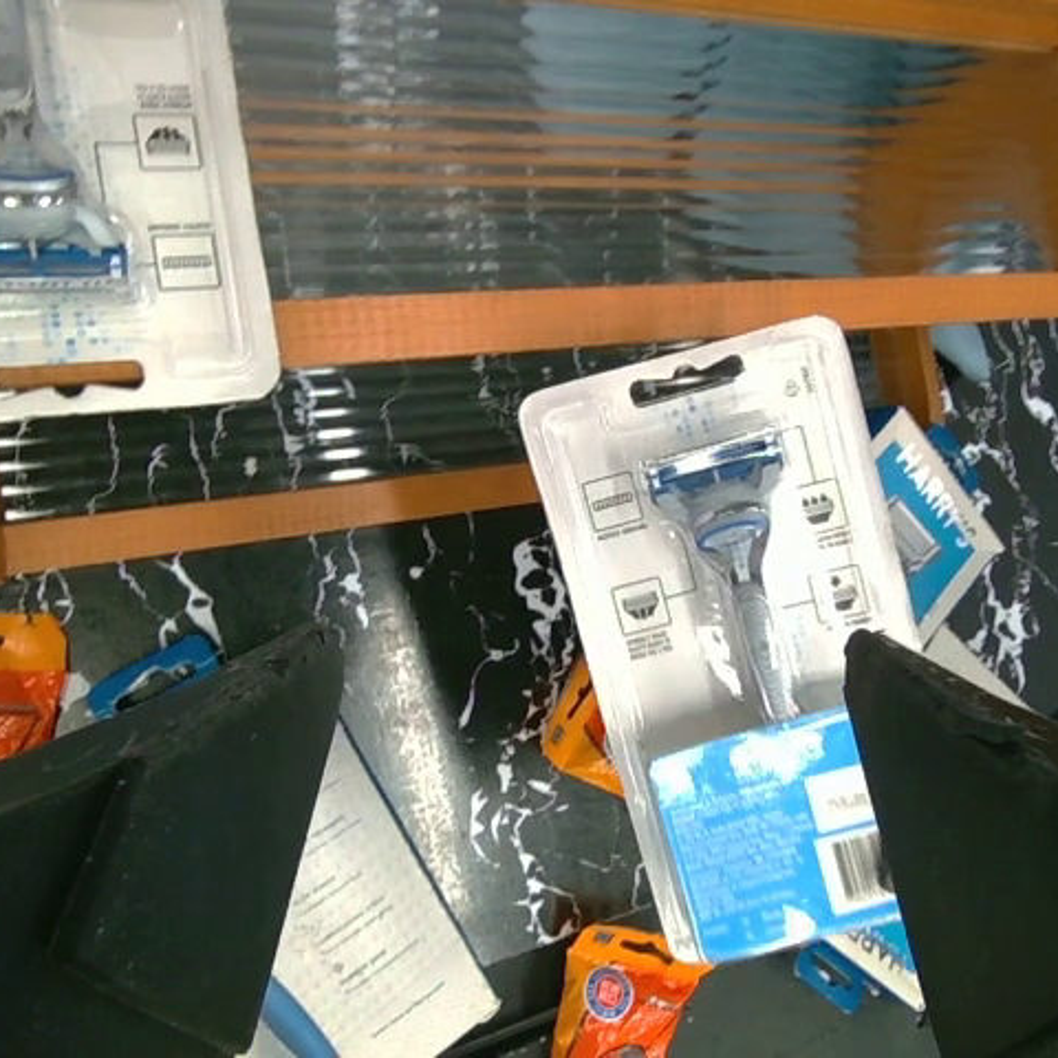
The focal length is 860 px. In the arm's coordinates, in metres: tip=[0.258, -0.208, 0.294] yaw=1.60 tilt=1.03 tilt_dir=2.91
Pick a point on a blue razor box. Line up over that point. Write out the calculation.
Blue razor box: pixel (765, 810)
Going straight down, the gripper lands at: (363, 636)
Offset right in the image ≈ 0.094 m
Offset up in the image ≈ -0.051 m
Image right, in the arm's axes = (cos(yaw), sin(yaw)) = (cos(1.60), sin(1.60)) = (-0.029, 1.000)
Image up, in the arm's axes = (-sin(yaw), cos(yaw)) = (-1.000, -0.029)
Move = offset right × image right + offset up × image up = 0.094 × (-0.029, 1.000) + (-0.051) × (-1.000, -0.029) = (0.048, 0.095) m
Target = tip + move = (0.258, -0.208) + (0.048, 0.095) = (0.306, -0.113) m
Length of the move = √(0.048² + 0.095²) = 0.106 m
Lined up already (within 0.02 m)? 0.106 ≥ 0.02, so no
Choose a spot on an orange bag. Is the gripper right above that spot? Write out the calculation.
Orange bag: pixel (629, 992)
Going straight down, the gripper lands at: (363, 636)
Offset right in the image ≈ 0.130 m
Offset up in the image ≈ -0.173 m
Image right, in the arm's axes = (cos(yaw), sin(yaw)) = (cos(1.60), sin(1.60)) = (-0.029, 1.000)
Image up, in the arm's axes = (-sin(yaw), cos(yaw)) = (-1.000, -0.029)
Move = offset right × image right + offset up × image up = 0.130 × (-0.029, 1.000) + (-0.173) × (-1.000, -0.029) = (0.169, 0.135) m
Target = tip + move = (0.258, -0.208) + (0.169, 0.135) = (0.427, -0.073) m
Length of the move = √(0.169² + 0.135²) = 0.216 m
Lined up (within 0.02 m)? 0.216 ≥ 0.02, so no
